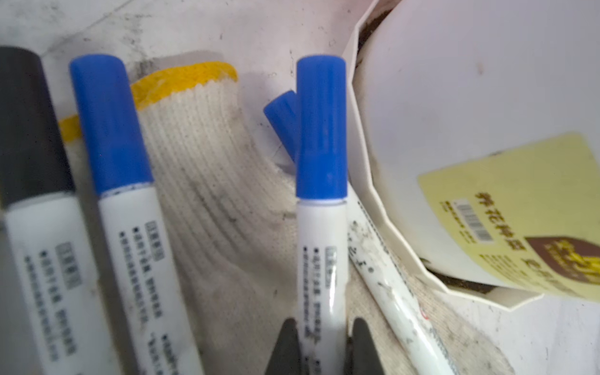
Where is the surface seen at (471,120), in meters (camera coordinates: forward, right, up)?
(0.081, 0.046, 0.017)

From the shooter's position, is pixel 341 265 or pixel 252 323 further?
pixel 252 323

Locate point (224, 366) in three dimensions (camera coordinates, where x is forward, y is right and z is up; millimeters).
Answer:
(103, -22, -49)

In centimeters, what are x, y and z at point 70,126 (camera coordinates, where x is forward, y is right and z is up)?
(9.5, -6.3, 1.6)

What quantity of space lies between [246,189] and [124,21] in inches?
2.68

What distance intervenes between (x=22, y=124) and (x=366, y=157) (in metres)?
0.100

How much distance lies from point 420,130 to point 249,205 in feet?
0.199

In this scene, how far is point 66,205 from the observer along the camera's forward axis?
0.084m

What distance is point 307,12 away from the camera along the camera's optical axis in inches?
5.66

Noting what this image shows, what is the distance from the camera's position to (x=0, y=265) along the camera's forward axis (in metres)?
0.092

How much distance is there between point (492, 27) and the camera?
7.1 cm

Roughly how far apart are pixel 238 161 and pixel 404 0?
0.285ft

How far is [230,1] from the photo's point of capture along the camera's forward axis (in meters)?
0.129

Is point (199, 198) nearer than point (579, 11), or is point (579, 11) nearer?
point (579, 11)

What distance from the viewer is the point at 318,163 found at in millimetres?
81

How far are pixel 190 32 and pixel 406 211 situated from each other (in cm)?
10.1

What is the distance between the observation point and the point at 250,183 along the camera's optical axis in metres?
0.112

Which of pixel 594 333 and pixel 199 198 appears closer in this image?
pixel 199 198

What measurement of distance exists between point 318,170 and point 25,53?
0.252 feet

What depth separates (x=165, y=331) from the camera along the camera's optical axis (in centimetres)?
8.9

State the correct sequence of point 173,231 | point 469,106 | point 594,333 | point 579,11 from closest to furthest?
1. point 579,11
2. point 469,106
3. point 173,231
4. point 594,333

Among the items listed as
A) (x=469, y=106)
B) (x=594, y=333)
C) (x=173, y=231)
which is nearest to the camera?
(x=469, y=106)

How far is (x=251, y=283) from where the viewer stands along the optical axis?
10.9 cm
